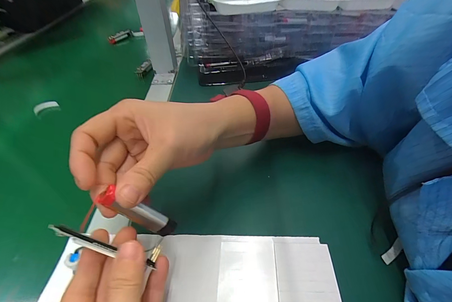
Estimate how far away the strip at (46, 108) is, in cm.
40.8
